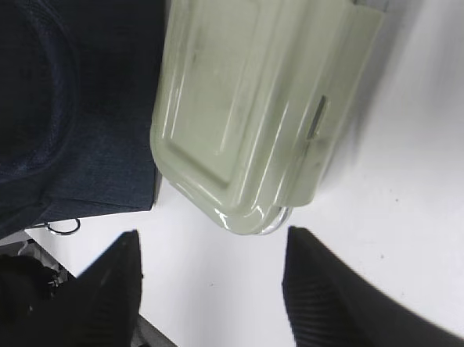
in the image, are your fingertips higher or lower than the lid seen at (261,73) Lower.
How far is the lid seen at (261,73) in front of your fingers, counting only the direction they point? 6.9 cm.
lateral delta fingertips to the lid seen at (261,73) Right: 2.3 cm.
